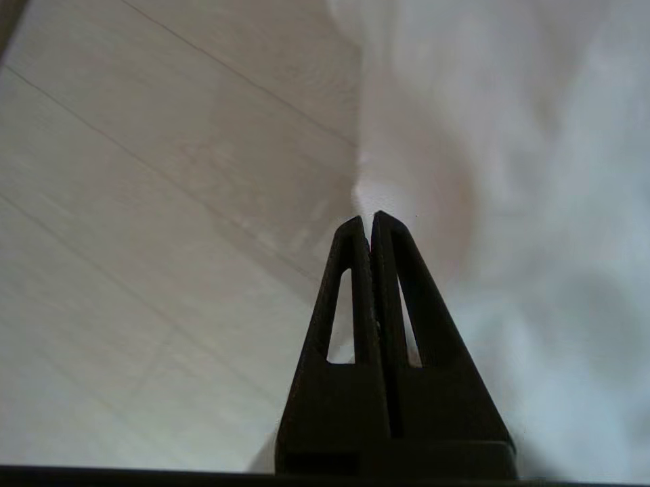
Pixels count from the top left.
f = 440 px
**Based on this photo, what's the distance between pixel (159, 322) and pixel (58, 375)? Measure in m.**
0.232 m.

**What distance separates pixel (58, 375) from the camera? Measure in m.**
0.784 m.

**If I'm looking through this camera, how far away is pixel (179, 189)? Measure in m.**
0.707 m.

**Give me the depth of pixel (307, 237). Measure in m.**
0.669 m.

